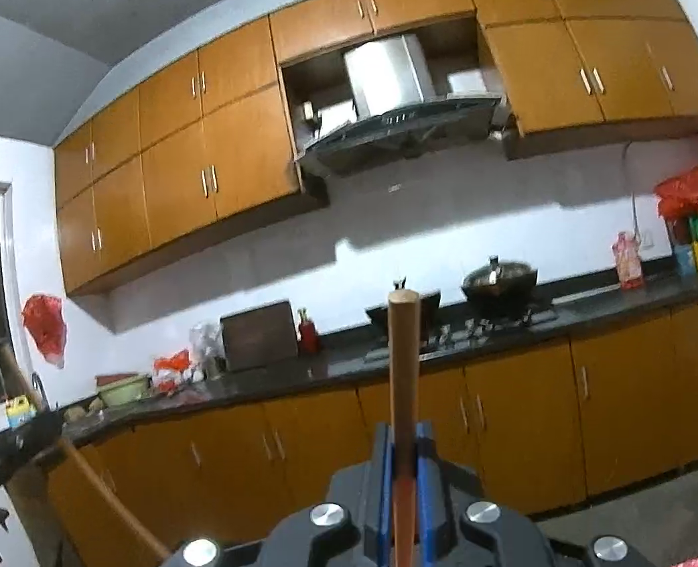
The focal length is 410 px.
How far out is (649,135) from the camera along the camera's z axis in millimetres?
1498

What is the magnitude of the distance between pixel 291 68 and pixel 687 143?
2031 mm

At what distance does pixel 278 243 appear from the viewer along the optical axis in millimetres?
2087

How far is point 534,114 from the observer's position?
1.422 metres

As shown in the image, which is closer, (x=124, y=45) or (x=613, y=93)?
(x=613, y=93)

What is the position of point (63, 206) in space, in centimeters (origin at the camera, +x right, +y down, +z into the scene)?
(-176.1, -52.0, 205.2)

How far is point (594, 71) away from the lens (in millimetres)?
1345

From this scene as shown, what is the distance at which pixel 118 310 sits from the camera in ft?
7.856

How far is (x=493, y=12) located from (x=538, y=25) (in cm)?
20.5

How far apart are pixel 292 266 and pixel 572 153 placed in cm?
149.4

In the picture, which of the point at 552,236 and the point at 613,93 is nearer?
the point at 613,93

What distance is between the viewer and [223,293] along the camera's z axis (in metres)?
2.172

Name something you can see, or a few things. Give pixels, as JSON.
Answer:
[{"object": "tapered wooden chopstick", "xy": [403, 379]}]

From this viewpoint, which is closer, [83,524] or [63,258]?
[83,524]

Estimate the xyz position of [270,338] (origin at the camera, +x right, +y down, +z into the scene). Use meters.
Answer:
(-0.399, 0.267, 2.038)

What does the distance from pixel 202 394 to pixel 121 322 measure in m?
1.112

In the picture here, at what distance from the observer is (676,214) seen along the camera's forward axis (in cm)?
145.9

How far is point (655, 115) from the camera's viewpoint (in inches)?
50.46
